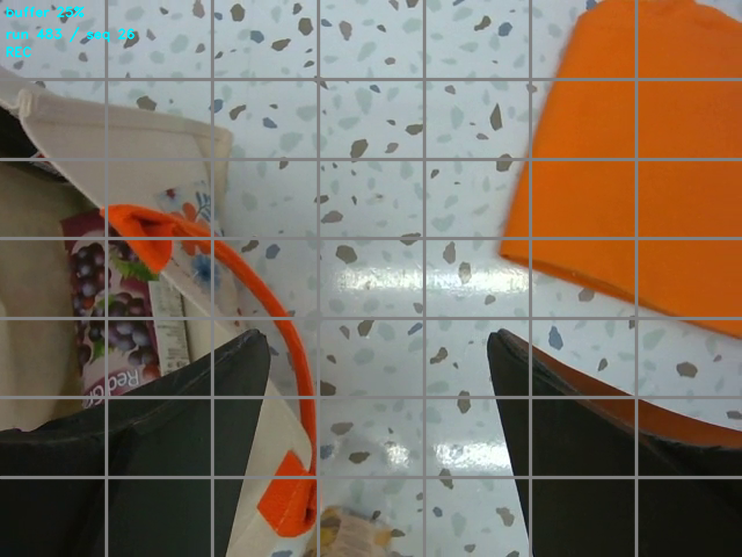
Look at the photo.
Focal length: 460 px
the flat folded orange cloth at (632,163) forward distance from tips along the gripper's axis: 10.3 in.
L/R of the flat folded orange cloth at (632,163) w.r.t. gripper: Right.
